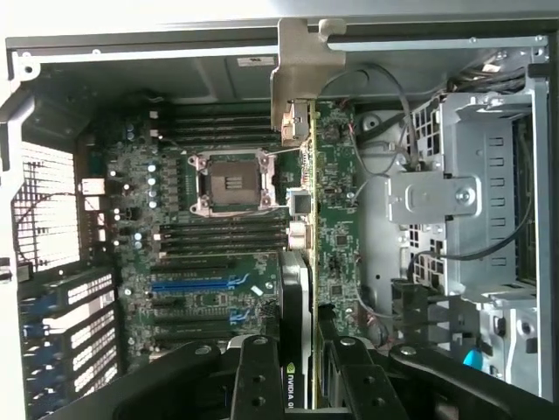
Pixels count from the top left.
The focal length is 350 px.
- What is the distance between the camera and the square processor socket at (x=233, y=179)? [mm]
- 398 mm
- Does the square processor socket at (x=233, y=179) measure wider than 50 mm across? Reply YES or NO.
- YES
